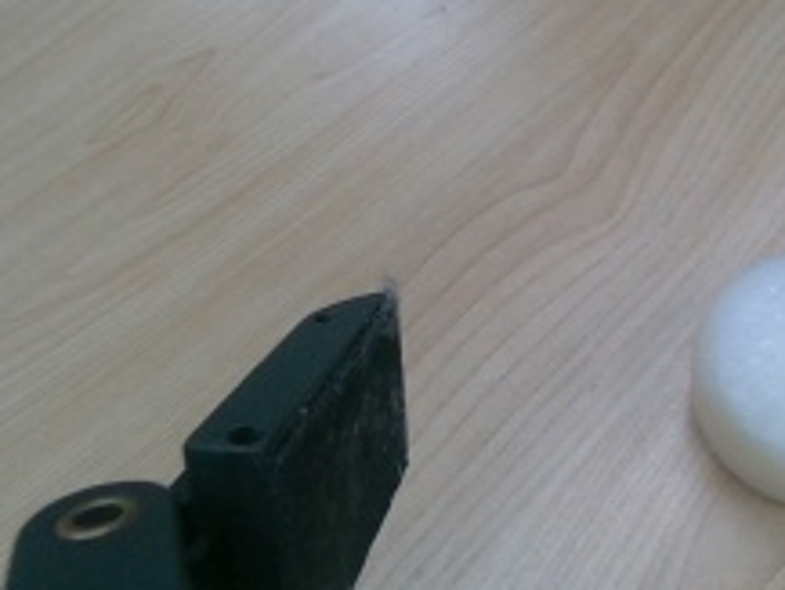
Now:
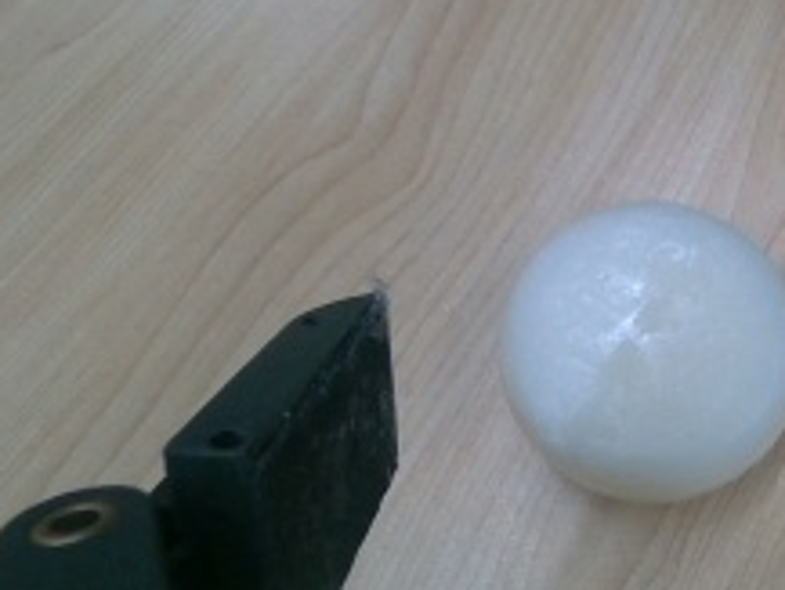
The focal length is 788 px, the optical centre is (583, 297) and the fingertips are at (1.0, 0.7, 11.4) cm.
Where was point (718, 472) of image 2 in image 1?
out of view
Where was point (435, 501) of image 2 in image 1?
[609, 482]
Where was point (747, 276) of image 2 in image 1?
out of view
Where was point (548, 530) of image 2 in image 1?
[708, 519]
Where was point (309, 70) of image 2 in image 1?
[529, 119]
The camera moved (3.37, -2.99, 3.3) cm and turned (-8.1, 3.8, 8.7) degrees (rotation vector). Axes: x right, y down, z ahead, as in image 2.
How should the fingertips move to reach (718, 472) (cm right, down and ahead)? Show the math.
Match in image 1: out of view, so can't triangulate
Depth ≈ 16.0 cm
Right of the camera = (x − centre x) × depth ÷ focal length = (718 − 583) × 16.0 ÷ 788 = 2.7 cm
Down from the camera = (y − centre y) × depth ÷ focal length = (472 − 297) × 16.0 ÷ 788 = 3.6 cm
From the fingertips = (right, down, depth) − fingertips = (2.7, 3.6, 16.0) − (1.0, 0.7, 11.4) = (1.7, 2.9, 4.6) cm
Would the fingertips close on that exact spot? no
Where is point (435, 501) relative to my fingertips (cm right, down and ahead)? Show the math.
Match in image 1: (609, 482)
Lens distortion: small
Corrected for the turn = (609, 482) rotated by (8.1, -3.8, -8.7) degrees = (576, 366)
Parallax in x = 576 − 435 = 141 px
Pixels from centre = 576 − 583 = -7 px
Depth = (focal length × move right − pixels from centre × move ahead) ÷ parallax = (788 × 3.37 − (-7) × 3.3) ÷ 141 = (2655.56 − (-23.1)) ÷ 141 = 2678.66 ÷ 141 = 19.0 cm
Right of the camera = (x − centre x) × depth ÷ focal length = (435 − 583) × 19.0 ÷ 788 = -3.6 cm
Down from the camera = (y − centre y) × depth ÷ focal length = (501 − 297) × 19.0 ÷ 788 = 4.9 cm
From the fingertips = (right, down, depth) − fingertips = (-3.6, 4.9, 19.0) − (1.0, 0.7, 11.4) = (-4.6, 4.2, 7.6) cm
Would the fingertips close on that exact spot? no
